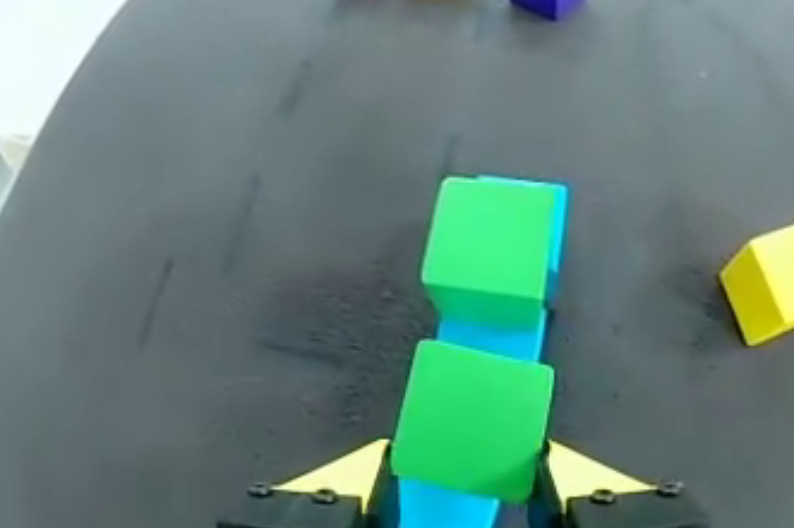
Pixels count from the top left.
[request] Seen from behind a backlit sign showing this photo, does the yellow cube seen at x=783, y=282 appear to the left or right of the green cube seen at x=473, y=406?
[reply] left
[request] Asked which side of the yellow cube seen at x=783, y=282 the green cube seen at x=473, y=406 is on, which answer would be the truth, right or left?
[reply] left
